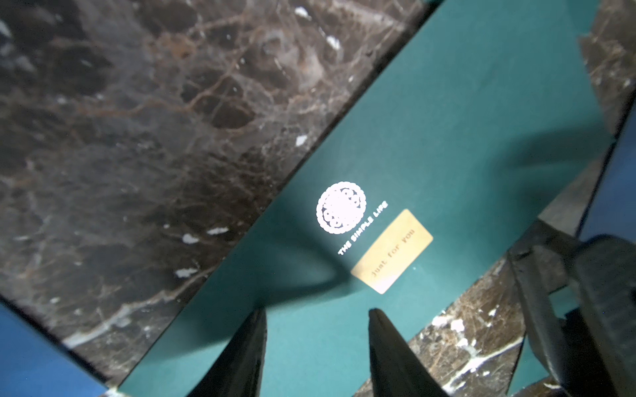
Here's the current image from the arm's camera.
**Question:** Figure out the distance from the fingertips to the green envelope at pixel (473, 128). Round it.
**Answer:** about 10 cm

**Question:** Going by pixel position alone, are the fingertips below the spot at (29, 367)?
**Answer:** no

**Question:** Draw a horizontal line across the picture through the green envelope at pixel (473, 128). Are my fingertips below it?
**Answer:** yes

